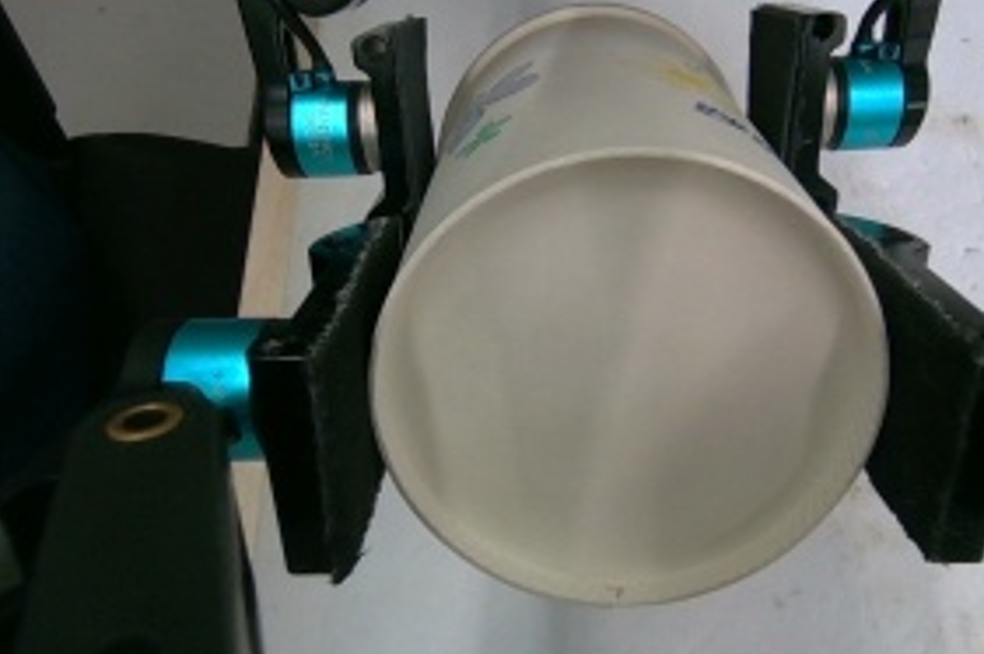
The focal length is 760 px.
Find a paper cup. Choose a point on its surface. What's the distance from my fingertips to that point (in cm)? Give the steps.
Where the fingertips would meet: at (609, 357), depth ≈ 11.2 cm
Paper cup: at (628, 382), depth ≈ 8.3 cm
Ahead = object depth - fingertip depth = 8.3 - 11.2 = -2.9 cm
Right of the fingertips ≈ 0.0 cm
Down from the fingertips ≈ 0.1 cm
Distance = sqrt(ahead^2 + right^2 + down^2) = sqrt((-2.9)^2 + 0.0^2 + 0.1^2) = 2.9 cm
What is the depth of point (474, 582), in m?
0.175
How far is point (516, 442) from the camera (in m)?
0.086
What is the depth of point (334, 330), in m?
0.079
